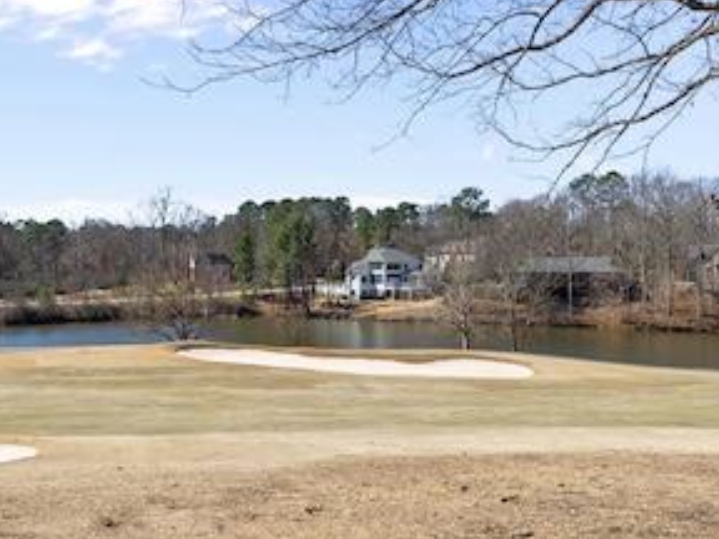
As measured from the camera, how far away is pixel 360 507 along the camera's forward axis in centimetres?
526

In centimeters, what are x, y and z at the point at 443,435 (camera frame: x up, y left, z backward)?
(-219, -109, -1193)

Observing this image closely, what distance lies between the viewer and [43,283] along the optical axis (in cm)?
7050

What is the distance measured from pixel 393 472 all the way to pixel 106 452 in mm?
3947

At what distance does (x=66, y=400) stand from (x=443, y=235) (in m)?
66.4

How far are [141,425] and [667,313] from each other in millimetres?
44629

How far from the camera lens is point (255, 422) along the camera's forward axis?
13132 millimetres

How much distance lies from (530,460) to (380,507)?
2.96 m

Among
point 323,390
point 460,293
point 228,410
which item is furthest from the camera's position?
point 460,293

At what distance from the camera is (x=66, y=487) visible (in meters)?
6.27

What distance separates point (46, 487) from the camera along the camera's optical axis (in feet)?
20.7

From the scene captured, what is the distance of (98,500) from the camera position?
5.59m

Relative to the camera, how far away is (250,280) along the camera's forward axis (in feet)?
234

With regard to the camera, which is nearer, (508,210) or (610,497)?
(610,497)

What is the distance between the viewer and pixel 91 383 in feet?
58.1

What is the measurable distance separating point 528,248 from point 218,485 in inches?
1730

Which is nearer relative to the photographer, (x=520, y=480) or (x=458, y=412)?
(x=520, y=480)

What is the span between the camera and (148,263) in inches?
2222

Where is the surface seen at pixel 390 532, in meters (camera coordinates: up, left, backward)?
(-1.33, -0.15, -4.56)

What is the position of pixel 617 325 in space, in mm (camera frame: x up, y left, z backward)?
(-3169, -14491, -51354)

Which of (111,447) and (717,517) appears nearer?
(717,517)

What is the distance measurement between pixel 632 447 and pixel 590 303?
48133 mm

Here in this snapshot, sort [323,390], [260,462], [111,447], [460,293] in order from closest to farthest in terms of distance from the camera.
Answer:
[260,462] < [111,447] < [323,390] < [460,293]
